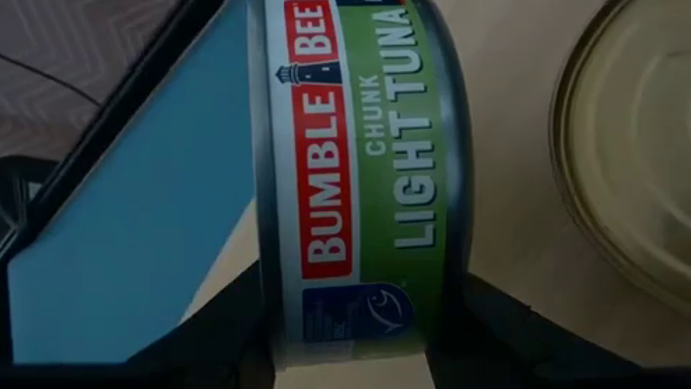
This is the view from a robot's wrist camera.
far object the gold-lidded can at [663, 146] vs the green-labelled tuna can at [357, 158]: gold-lidded can
